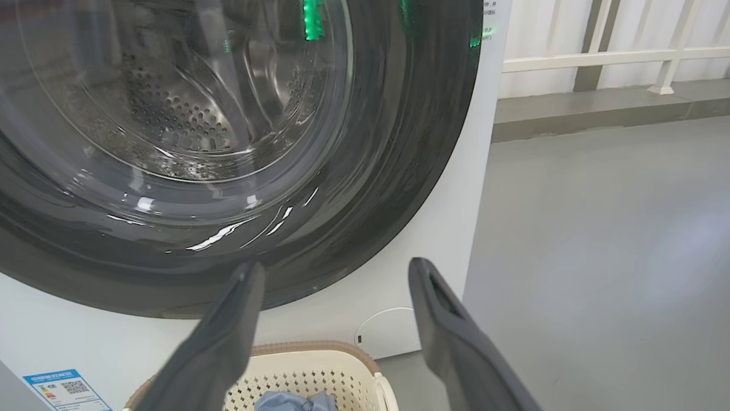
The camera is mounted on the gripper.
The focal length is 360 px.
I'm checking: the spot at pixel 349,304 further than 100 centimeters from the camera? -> Nope
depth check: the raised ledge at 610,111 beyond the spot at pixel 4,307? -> Yep
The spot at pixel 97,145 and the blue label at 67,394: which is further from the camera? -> The blue label at 67,394
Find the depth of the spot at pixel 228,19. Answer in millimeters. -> 298 millimeters
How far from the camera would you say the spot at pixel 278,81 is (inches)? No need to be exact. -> 13 inches
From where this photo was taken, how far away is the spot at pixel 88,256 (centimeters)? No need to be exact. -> 31 centimeters
